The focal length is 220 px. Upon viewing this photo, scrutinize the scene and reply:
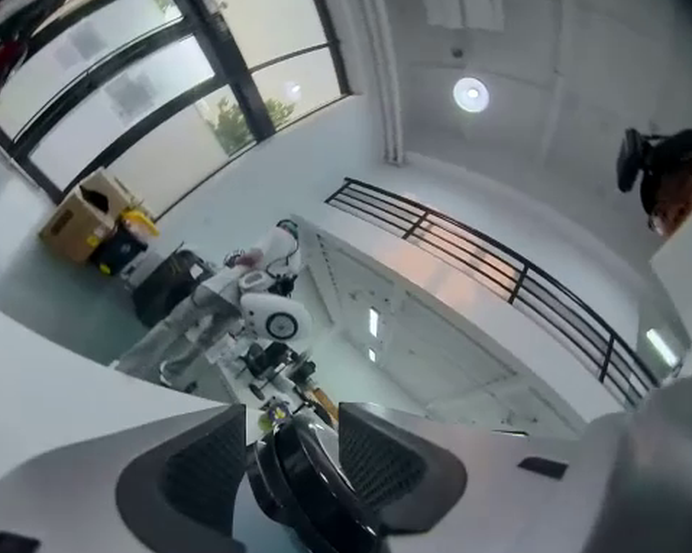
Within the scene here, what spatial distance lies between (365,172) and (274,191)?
210.7 cm

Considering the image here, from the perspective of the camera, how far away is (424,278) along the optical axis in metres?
2.535

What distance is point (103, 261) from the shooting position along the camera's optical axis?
132.9 centimetres

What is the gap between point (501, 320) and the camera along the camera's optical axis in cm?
217.8

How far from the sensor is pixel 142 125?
4.925ft

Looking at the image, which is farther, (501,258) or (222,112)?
(501,258)

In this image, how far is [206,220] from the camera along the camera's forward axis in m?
2.455

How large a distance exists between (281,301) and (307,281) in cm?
377.1

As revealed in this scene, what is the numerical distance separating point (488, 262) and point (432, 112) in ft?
10.739

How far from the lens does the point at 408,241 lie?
121.90 inches

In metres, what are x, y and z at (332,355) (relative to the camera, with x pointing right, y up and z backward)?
(-0.419, -2.721, -7.245)

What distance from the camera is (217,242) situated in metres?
2.710

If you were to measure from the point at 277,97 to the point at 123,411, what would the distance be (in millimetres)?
3746

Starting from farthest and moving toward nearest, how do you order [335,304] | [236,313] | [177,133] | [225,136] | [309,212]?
1. [335,304]
2. [309,212]
3. [225,136]
4. [177,133]
5. [236,313]

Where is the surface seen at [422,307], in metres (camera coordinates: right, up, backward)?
(1.120, -0.441, -3.194)

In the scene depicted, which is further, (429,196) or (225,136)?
(429,196)

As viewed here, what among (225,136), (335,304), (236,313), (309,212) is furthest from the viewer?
(335,304)

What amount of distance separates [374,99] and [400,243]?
2944mm

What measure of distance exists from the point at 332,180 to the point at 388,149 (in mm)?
1473

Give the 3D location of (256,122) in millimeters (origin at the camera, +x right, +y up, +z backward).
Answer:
(-1106, 2145, -2514)

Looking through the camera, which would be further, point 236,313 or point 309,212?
point 309,212

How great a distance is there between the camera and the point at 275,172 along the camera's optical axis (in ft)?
9.612

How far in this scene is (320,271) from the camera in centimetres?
483.6
